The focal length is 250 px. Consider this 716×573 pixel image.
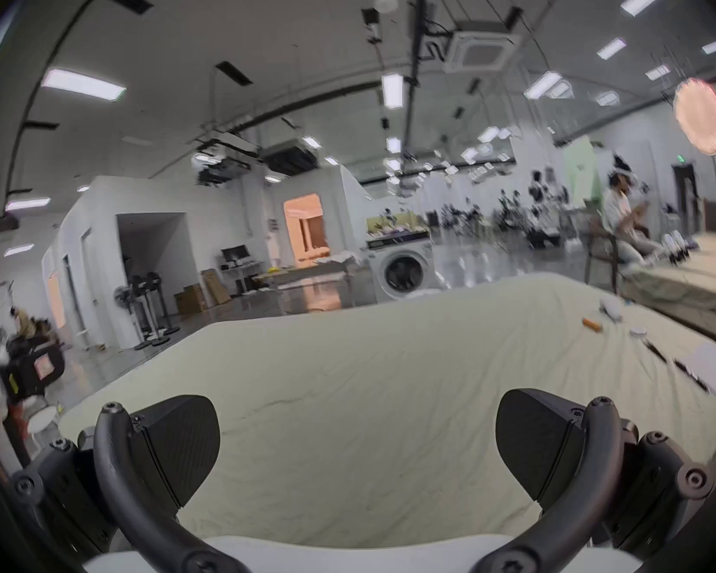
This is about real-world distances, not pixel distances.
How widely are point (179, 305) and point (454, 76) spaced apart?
32.998 ft

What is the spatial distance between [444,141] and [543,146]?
12.446 feet

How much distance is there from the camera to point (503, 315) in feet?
2.44

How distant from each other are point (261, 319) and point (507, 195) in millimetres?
8821

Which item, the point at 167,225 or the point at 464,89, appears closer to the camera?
the point at 167,225

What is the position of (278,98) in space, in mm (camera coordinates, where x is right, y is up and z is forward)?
(-2190, 5091, 5225)

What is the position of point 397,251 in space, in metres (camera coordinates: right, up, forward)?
(0.362, 0.313, 2.213)

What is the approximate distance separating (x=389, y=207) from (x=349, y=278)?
6.15 meters

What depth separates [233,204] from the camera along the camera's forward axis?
254.77 inches

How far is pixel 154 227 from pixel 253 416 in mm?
6769

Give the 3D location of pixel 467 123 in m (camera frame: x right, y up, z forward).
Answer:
(4.144, 6.140, 7.415)

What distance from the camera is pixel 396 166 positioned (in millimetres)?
8201

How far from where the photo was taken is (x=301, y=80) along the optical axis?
15.974 feet

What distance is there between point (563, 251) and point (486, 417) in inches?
184.45

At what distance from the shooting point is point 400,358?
66.5 cm

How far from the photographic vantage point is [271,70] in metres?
4.14

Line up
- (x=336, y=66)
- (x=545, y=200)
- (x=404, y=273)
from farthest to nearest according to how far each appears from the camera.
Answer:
(x=336, y=66), (x=545, y=200), (x=404, y=273)

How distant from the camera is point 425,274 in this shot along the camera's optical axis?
225.5 centimetres

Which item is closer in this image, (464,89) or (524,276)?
(524,276)

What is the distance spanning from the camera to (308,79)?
484.0cm

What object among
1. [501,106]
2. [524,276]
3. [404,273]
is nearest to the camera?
[524,276]

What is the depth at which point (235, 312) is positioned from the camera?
14.139ft

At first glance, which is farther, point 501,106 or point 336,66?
point 501,106
